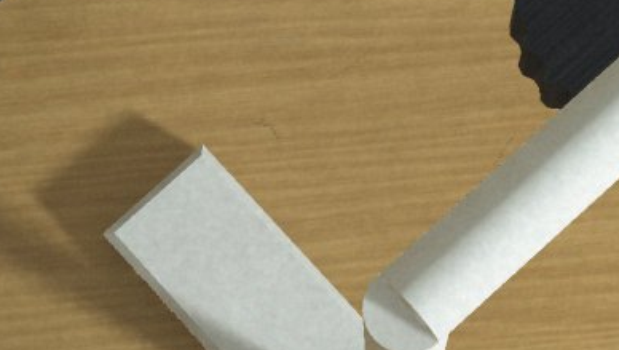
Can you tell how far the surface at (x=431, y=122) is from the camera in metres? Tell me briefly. 0.484 metres from the camera.
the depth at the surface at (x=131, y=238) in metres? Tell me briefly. Around 0.468 metres.
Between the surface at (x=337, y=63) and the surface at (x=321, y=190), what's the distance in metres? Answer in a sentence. That's roughly 0.030 metres.
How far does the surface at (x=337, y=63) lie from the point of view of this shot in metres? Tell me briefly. Looks like 0.487 metres.
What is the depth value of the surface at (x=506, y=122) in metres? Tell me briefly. 0.483 metres, roughly.
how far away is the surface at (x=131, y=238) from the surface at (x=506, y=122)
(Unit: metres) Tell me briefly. Somewhere around 0.089 metres.
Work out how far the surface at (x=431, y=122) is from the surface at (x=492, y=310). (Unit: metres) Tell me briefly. Looks like 0.045 metres.
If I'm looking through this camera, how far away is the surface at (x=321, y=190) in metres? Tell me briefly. Approximately 0.481 metres.
